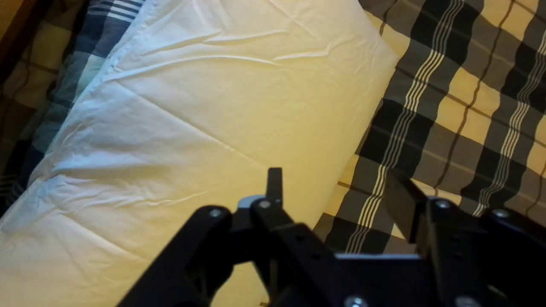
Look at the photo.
Q: How much distance separates the camera from the surface at x=485, y=183? Report lengths in inches. Roughly is fine. Just the number.
A: 33
Q: When you look at this picture and think about how far things are from the camera, which would you say is nearer, the surface at x=166, y=268 or the surface at x=349, y=72?
A: surface at x=166, y=268
Q: i need the depth for the surface at x=24, y=82
Report lengths in inches. Roughly is fine. Just the number.
A: 24
Q: Estimate the distance that separates the surface at x=24, y=82 and the surface at x=515, y=178. Report lengths in inches. Roughly is fine. Just the number.
A: 47
Q: does the surface at x=121, y=215 sit closer to the lens than the surface at x=515, y=178 does
A: Yes.
Q: How far does the camera sit from the surface at x=384, y=134? Report lengths in inches. Roughly is fine. Just the number.
A: 30
Q: How far does the surface at x=121, y=215 sit from the surface at x=349, y=72? Report lengths in inches. Roughly is fine. Just the number.
A: 16
Q: Estimate the distance that separates the surface at x=384, y=134 and the surface at x=485, y=183. Report lengths in inches. Roughly is fine. Just the number.
A: 13
